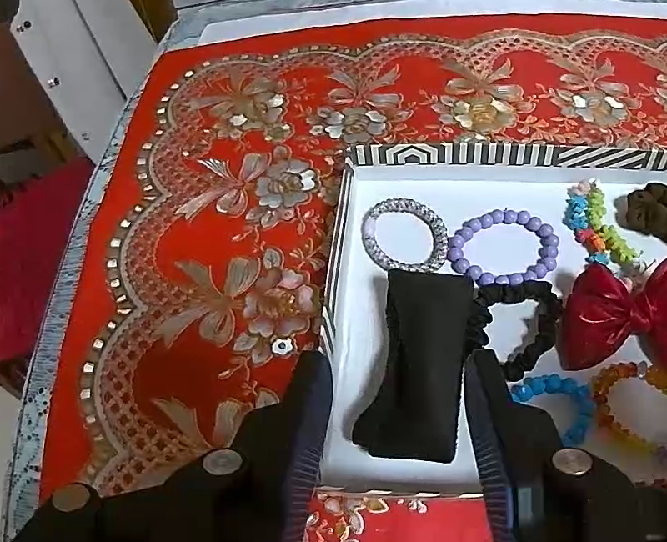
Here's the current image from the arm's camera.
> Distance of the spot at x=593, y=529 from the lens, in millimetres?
The depth is 60 millimetres.
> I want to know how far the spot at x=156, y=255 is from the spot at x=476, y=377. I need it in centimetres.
That's roughly 30.7 centimetres.
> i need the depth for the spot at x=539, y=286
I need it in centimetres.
Approximately 29.3 centimetres.
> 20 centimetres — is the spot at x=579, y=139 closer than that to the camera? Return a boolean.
false
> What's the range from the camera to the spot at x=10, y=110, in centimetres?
83.3 centimetres.
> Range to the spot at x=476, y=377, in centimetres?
11.0 centimetres from the camera.
